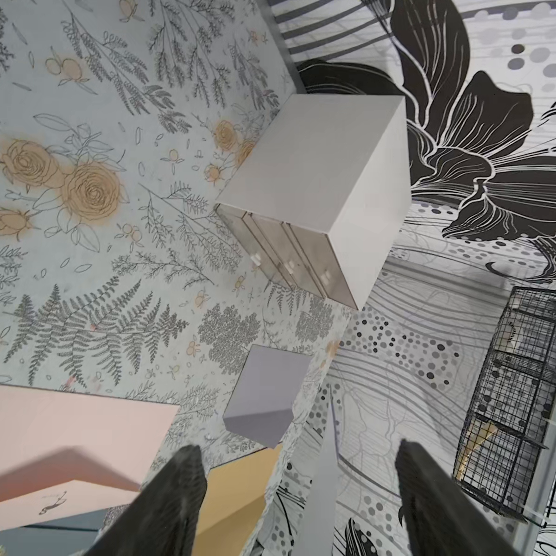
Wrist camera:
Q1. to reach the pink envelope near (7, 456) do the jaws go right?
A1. no

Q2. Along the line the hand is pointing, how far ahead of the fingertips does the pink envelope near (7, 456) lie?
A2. 100 mm

